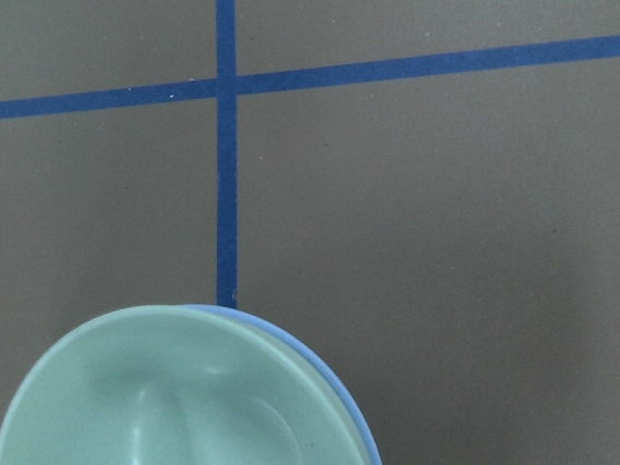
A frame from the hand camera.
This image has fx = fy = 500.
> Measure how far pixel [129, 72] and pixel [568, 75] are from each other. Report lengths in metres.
0.21 m
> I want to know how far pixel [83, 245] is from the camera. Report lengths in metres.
0.25 m
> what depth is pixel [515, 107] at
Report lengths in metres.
0.23 m
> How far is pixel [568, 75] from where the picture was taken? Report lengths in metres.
0.22 m
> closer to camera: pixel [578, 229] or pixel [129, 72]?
Pixel [578, 229]
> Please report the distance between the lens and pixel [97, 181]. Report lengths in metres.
0.26 m
